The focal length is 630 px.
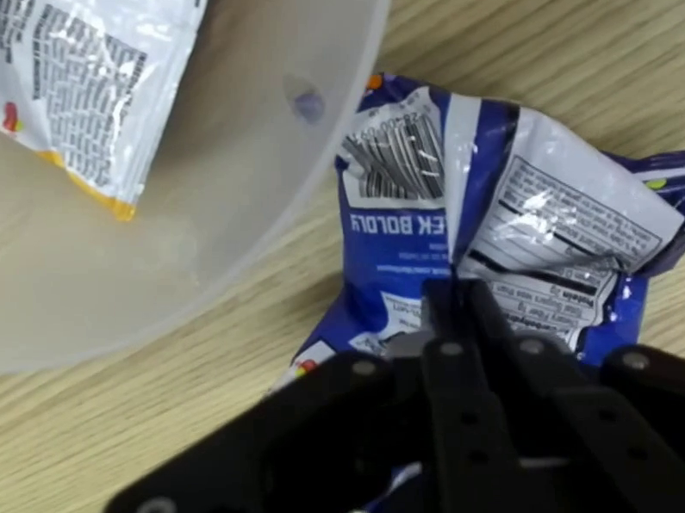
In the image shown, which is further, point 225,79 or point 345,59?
point 225,79

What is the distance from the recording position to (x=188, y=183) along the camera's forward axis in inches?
8.34

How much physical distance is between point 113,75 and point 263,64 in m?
0.05

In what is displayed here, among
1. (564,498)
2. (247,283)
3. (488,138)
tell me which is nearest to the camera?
(564,498)

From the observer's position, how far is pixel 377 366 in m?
0.12

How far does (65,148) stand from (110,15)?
43 mm

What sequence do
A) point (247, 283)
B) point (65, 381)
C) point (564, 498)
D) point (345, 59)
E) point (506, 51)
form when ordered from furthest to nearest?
1. point (65, 381)
2. point (247, 283)
3. point (506, 51)
4. point (345, 59)
5. point (564, 498)

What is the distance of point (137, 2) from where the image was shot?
0.17 metres

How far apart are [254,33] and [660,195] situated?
13.1 cm

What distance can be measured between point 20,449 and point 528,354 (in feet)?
0.78

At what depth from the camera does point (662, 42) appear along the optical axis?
0.19m

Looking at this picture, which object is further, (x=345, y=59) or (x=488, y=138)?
(x=488, y=138)

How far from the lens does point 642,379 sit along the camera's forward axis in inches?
4.46

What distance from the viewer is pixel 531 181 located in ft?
0.56

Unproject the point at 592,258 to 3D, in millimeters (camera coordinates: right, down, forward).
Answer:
(72, 1, 183)

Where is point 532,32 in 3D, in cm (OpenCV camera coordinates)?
(5.8, -6.9, 19.3)

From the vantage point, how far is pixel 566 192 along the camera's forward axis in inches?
6.80

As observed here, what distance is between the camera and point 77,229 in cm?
20.2

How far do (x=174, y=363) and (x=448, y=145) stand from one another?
14.3 centimetres

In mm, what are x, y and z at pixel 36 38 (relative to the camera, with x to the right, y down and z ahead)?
(-84, -60, 172)

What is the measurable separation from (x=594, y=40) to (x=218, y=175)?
0.13 m

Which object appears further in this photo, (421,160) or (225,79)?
(225,79)

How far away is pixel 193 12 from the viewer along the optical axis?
0.17 metres
